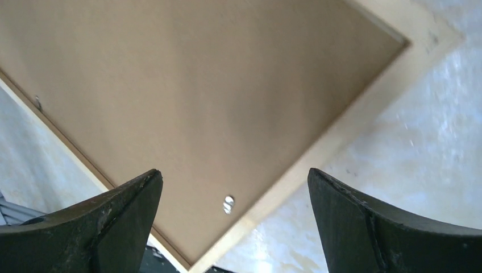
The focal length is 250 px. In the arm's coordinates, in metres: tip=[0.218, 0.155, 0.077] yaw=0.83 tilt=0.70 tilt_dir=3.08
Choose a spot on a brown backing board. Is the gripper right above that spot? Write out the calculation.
Brown backing board: at (188, 88)
Where the gripper would land: (272, 140)
Offset right in the picture ≈ -0.082 m
Offset up in the picture ≈ 0.036 m
Picture right, in the arm's axes = (cos(yaw), sin(yaw)) = (cos(0.83), sin(0.83)) = (0.675, 0.738)
Picture up, in the arm's axes = (-sin(yaw), cos(yaw)) = (-0.738, 0.675)
Move = offset right × picture right + offset up × picture up = -0.082 × (0.675, 0.738) + 0.036 × (-0.738, 0.675) = (-0.082, -0.036) m
Goal = tip + move = (0.218, 0.155) + (-0.082, -0.036) = (0.136, 0.119) m
Length of the move = √((-0.082)² + (-0.036)²) = 0.090 m
Lined up (within 0.02 m)? 0.090 ≥ 0.02, so no
